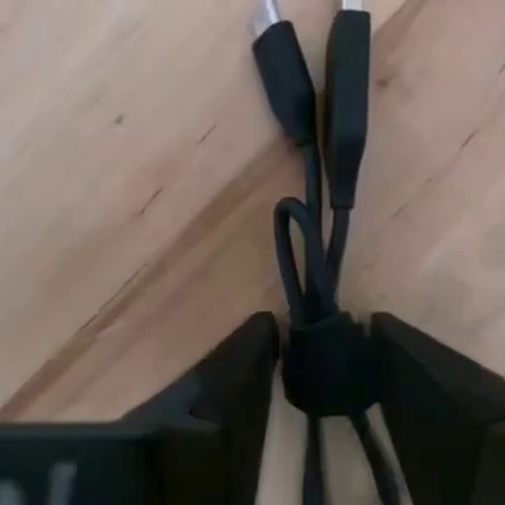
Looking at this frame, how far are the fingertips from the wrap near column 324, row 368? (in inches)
0.7 inches
